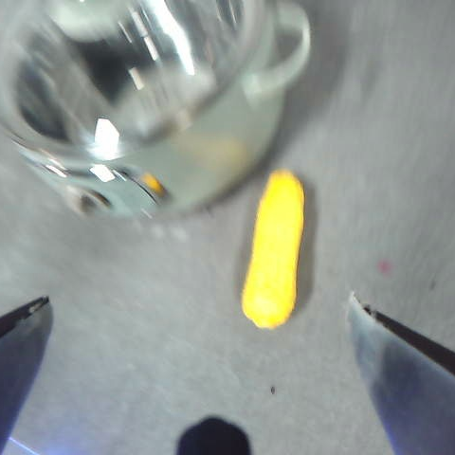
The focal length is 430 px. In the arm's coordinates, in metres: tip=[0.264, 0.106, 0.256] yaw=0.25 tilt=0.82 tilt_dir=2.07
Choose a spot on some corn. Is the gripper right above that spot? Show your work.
Corn: at (276, 247)
Spot straight below the gripper: (284, 383)
Gap right in the image ≈ 0.003 m
Gap up in the image ≈ 0.104 m
Image right, in the arm's axes = (cos(yaw), sin(yaw)) = (cos(0.25), sin(0.25)) = (0.969, 0.247)
Image up, in the arm's axes = (-sin(yaw), cos(yaw)) = (-0.247, 0.969)
Move = gap right × image right + gap up × image up = 0.003 × (0.969, 0.247) + 0.104 × (-0.247, 0.969) = (-0.023, 0.102) m
Target = tip + move = (0.264, 0.106) + (-0.023, 0.102) = (0.241, 0.208) m
Distance to move = √((-0.023)² + 0.102²) = 0.105 m
Lined up (within 0.02 m)? 0.105 ≥ 0.02, so no
